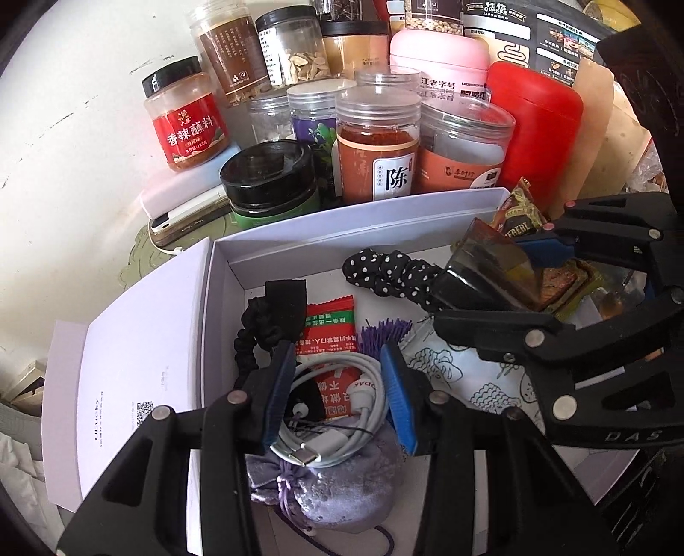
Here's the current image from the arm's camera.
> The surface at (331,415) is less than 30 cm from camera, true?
Yep.
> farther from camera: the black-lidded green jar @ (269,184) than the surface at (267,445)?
Yep.
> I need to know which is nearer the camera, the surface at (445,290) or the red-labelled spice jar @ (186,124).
The surface at (445,290).
